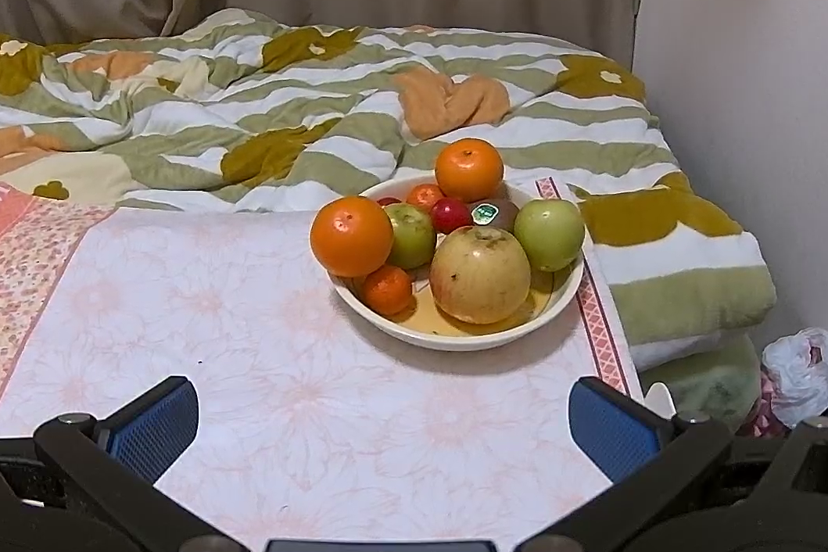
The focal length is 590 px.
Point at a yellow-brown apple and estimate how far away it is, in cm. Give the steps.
Location: (480, 274)
Edges: (428, 277), (533, 277)
Apparent size = 533 − 428 = 105 px
True size ≈ 7.4 cm
Depth = focal length × true size ÷ apparent size = 590 × 7.4 ÷ 105 = 41.6 cm
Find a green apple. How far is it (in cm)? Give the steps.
Location: (550, 233)
Edges: (549, 199), (549, 272)
Apparent size = 272 − 199 = 73 px
True size ≈ 5.4 cm
Depth = focal length × true size ÷ apparent size = 590 × 5.4 ÷ 73 = 43.6 cm
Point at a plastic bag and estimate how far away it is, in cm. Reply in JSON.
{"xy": [800, 366], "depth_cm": 66.6}
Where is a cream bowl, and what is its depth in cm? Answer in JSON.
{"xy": [495, 338], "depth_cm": 37.8}
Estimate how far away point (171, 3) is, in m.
1.405
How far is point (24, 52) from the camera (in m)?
1.081
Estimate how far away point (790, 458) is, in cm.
6.7
